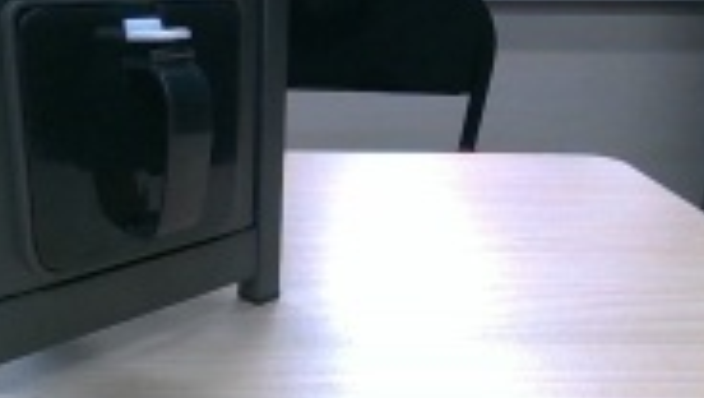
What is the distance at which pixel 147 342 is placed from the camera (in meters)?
0.260

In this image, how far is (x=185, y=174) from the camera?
8.54 inches

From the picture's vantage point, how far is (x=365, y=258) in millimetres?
346

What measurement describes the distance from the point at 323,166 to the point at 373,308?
7.96 inches

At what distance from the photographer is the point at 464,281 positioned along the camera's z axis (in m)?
0.327

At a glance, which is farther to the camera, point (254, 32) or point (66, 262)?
point (254, 32)

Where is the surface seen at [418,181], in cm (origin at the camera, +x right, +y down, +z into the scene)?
(3.5, -0.9, 46.6)

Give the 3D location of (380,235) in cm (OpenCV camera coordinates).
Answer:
(1.1, 1.6, 37.2)

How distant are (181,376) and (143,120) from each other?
0.076 metres

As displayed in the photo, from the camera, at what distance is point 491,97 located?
1675 millimetres

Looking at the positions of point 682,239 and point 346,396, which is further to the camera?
point 682,239

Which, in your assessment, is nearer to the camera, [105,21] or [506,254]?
[105,21]

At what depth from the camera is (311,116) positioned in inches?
50.20

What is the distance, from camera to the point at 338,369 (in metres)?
0.250

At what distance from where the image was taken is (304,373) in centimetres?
24.7

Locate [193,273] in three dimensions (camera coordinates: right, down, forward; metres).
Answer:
(-0.051, 0.024, 0.263)

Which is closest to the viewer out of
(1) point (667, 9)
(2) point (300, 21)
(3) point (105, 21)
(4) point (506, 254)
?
(3) point (105, 21)

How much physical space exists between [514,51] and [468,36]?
2.200 feet

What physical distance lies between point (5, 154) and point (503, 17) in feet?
4.977

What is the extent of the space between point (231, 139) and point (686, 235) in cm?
23.3

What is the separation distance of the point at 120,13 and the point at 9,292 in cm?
8.0

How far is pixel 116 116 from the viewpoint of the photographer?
222 mm

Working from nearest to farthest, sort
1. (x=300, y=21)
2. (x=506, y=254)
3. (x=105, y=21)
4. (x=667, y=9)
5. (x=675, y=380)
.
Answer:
1. (x=105, y=21)
2. (x=675, y=380)
3. (x=506, y=254)
4. (x=300, y=21)
5. (x=667, y=9)
